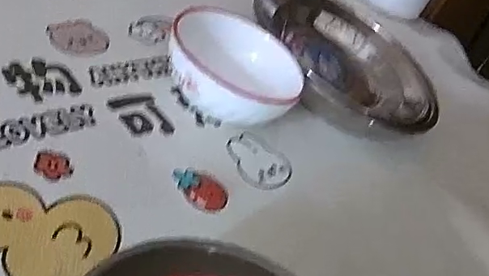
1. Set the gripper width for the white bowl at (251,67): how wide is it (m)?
Roughly 0.086 m
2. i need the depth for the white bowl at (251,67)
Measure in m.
Roughly 0.381 m
